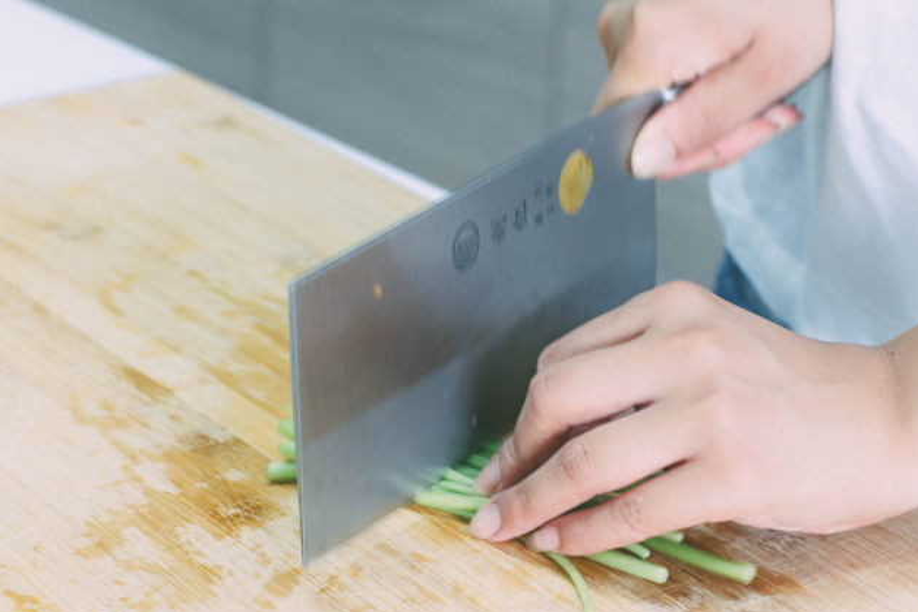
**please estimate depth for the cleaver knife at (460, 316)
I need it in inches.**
Looks like 38.6 inches.

